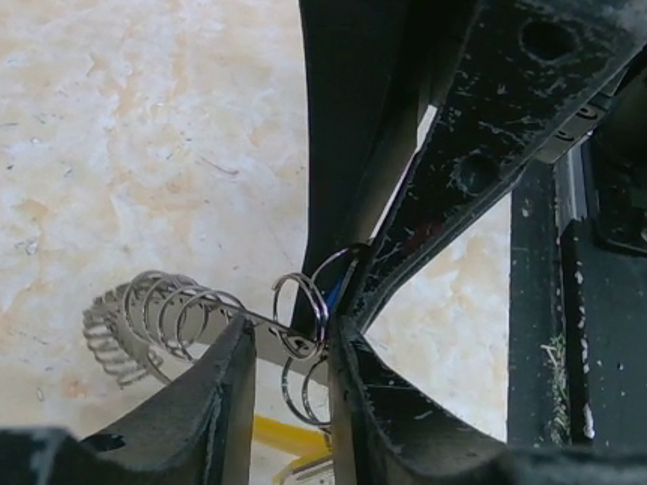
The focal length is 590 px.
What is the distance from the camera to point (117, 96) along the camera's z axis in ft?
1.285

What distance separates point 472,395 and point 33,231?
0.820 ft

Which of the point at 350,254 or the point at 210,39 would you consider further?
the point at 210,39

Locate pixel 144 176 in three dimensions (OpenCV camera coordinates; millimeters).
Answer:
(-109, -40, 353)

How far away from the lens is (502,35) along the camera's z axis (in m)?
0.083

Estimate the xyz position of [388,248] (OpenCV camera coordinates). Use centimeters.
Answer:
(1.4, 0.1, 13.0)

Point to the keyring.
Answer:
(300, 304)

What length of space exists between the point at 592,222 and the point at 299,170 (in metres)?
0.194

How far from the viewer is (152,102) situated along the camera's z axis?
395 millimetres

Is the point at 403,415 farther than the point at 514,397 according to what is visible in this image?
No

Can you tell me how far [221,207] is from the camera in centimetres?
34.9

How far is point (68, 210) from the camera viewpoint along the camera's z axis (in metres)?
0.326

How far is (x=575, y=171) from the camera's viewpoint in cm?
42.7

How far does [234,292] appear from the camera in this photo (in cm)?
31.4

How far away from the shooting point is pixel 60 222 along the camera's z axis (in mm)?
320

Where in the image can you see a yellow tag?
[284,433]

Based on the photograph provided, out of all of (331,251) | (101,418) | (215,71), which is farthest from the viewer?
(215,71)

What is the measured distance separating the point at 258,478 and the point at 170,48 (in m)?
0.318

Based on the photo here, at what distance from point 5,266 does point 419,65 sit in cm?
26.6
